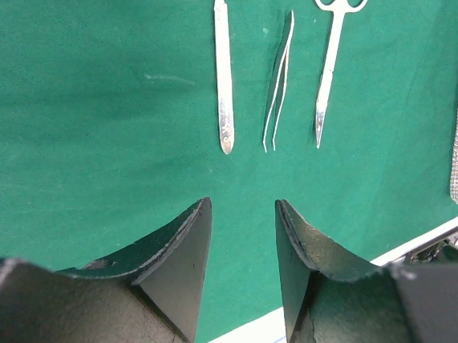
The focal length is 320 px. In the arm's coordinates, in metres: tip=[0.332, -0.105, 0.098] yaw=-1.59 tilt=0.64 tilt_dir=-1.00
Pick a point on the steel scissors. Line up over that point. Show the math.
Steel scissors: pixel (339, 6)
Going straight down, the gripper lands at: (184, 138)
Error right in the image ≈ 0.123 m
Error up in the image ≈ 0.075 m
Image right, in the arm's axes = (cos(yaw), sin(yaw)) = (cos(-1.59), sin(-1.59)) = (-0.019, -1.000)
Image up, in the arm's axes = (-sin(yaw), cos(yaw)) = (1.000, -0.019)
Move = error right · image right + error up · image up = 0.123 · (-0.019, -1.000) + 0.075 · (1.000, -0.019) = (0.073, -0.124) m
New position = tip + move = (0.332, -0.105) + (0.073, -0.124) = (0.405, -0.229) m
Length of the move = √(0.073² + (-0.124)²) = 0.144 m
Already lined up (within 0.02 m)? 0.144 ≥ 0.02, so no
